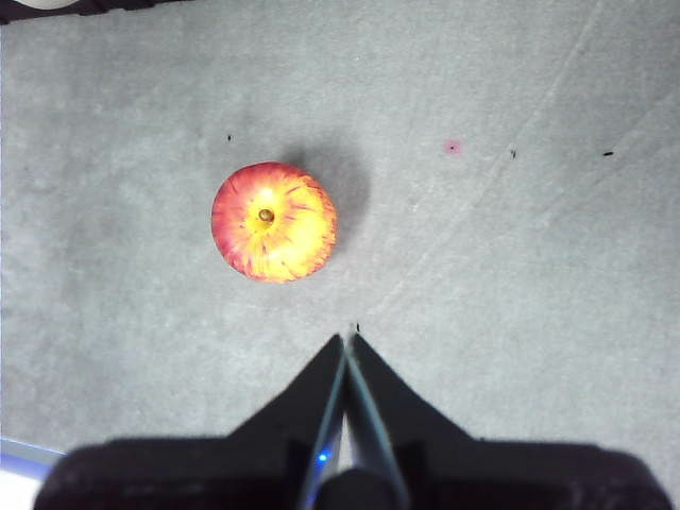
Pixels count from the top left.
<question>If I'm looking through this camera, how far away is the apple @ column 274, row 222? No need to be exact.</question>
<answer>28cm</answer>
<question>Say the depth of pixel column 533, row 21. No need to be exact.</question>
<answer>30cm</answer>
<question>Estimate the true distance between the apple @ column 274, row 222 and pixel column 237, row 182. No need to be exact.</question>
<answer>3cm</answer>
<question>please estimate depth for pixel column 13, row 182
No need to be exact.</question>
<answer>41cm</answer>
